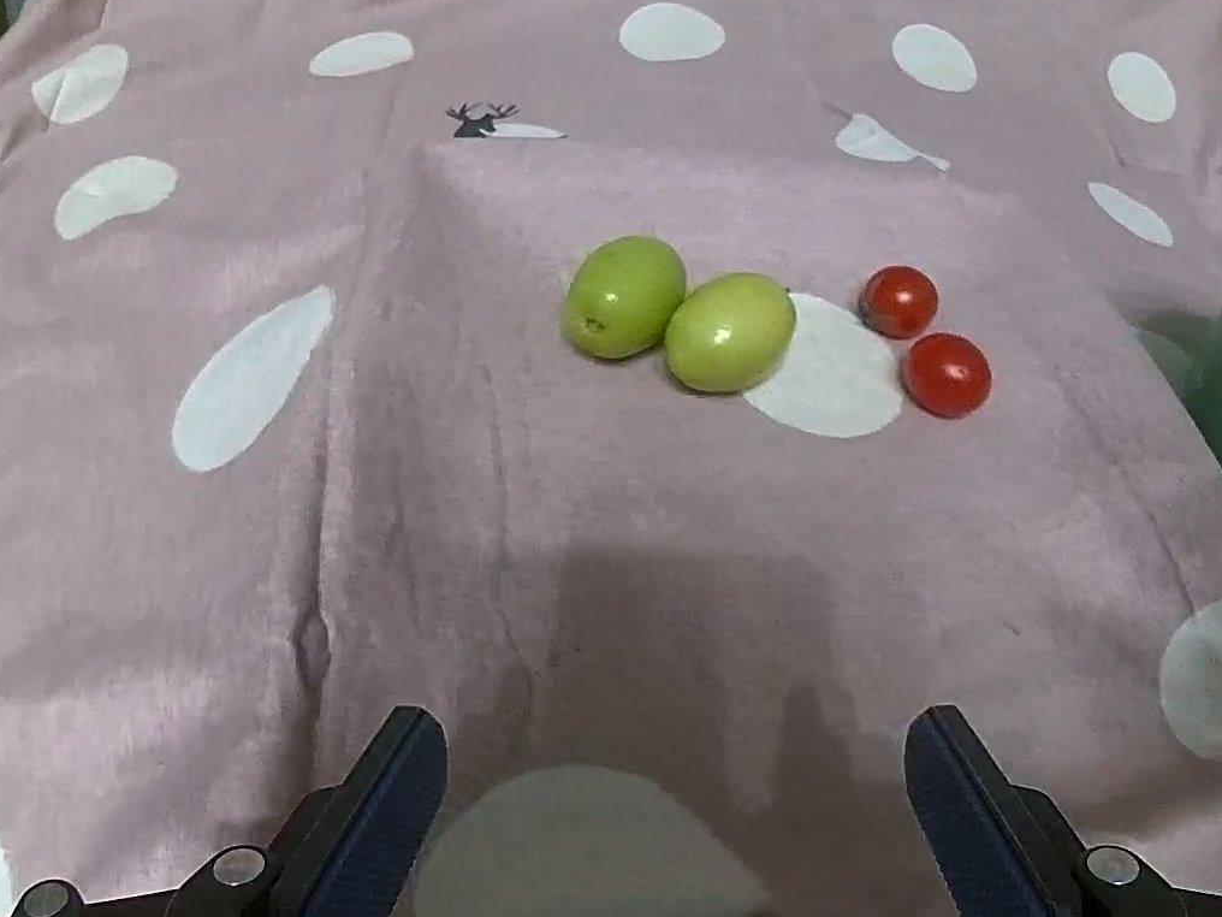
How wide is the green fruit at (729, 333), so I know how far to open the claw? Close to 4.0 centimetres.
From the green fruit at (729, 333), how far is the red tomato at (942, 371)? My estimate is 7.6 centimetres.
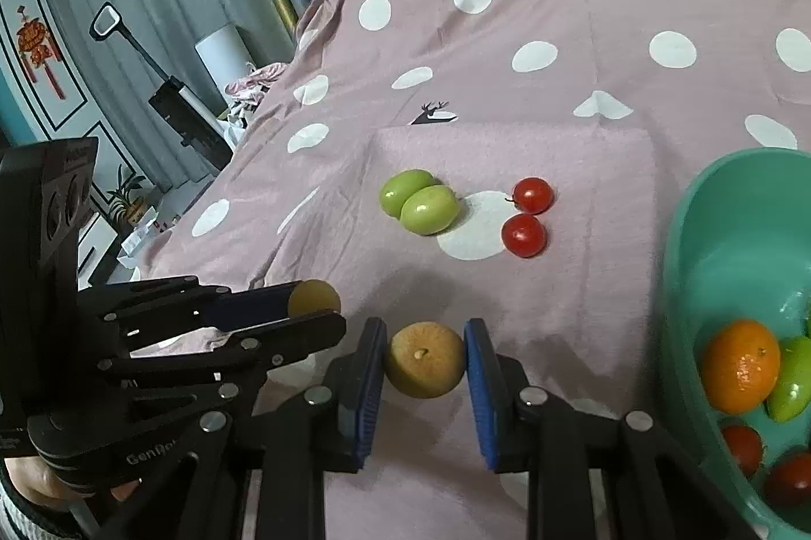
How wide is the green apple at (431, 211), so I know how far to open the claw? Close to 4.6 centimetres.
From the green apple at (431, 211), how far is the tan round fruit at (425, 366)? My estimate is 17.1 centimetres.
